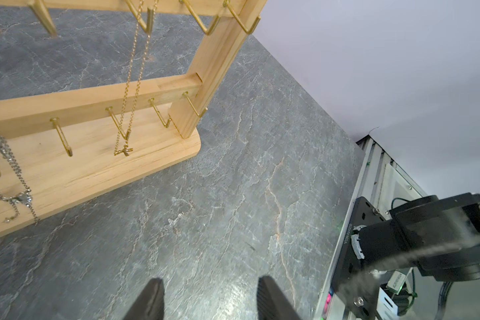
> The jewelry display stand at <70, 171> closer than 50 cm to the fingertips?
yep
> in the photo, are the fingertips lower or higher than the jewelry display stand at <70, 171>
lower
